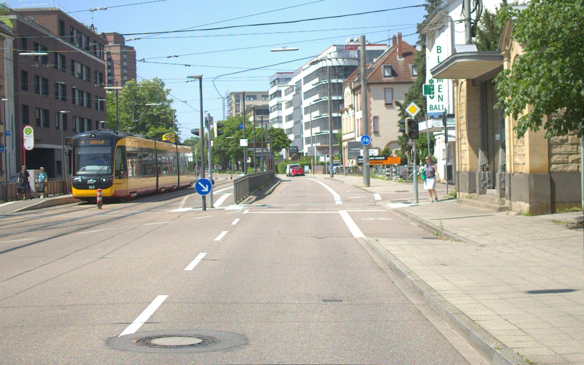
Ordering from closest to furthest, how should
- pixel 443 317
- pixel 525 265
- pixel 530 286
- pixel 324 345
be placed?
pixel 324 345 < pixel 443 317 < pixel 530 286 < pixel 525 265

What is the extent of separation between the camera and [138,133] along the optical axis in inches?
2164

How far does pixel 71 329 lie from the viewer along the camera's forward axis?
1004 centimetres

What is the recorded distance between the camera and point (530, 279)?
12924mm

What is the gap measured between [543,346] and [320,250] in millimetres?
10812

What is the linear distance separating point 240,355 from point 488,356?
202cm

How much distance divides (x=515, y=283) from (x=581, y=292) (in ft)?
3.99

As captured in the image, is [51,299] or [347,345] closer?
[347,345]

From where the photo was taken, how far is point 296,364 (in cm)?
808

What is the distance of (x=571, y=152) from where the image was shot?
25975mm

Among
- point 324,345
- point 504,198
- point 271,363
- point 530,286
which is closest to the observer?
point 271,363

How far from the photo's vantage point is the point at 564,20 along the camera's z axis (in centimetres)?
1800

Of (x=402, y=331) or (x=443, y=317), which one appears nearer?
(x=402, y=331)

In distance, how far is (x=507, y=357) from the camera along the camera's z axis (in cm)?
792

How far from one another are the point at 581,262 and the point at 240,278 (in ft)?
15.9

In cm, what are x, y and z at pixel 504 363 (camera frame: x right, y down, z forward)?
(160, 137, 777)

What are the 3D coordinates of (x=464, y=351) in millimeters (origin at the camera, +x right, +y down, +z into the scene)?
(1468, 1444, 8756)

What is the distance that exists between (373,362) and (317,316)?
2533 millimetres

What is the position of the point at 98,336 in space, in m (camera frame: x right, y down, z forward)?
(-1.75, 1.44, 9.54)

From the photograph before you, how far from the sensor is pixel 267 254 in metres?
17.9

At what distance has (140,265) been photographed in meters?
16.5

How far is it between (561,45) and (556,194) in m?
5.77

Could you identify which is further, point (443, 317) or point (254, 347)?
point (443, 317)
